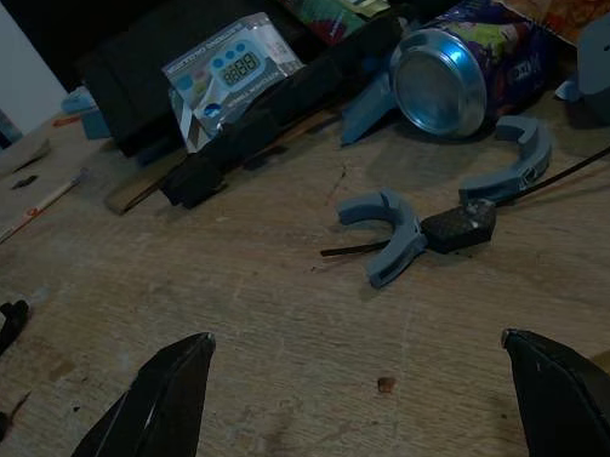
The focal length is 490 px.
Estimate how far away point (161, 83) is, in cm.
39.5
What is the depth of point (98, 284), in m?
0.304
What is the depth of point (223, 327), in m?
0.225
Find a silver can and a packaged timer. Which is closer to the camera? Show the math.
Silver can: at (450, 78), depth ≈ 24.2 cm
Packaged timer: at (227, 72), depth ≈ 36.1 cm
Depths: 24.2 < 36.1
Closer to the camera: silver can
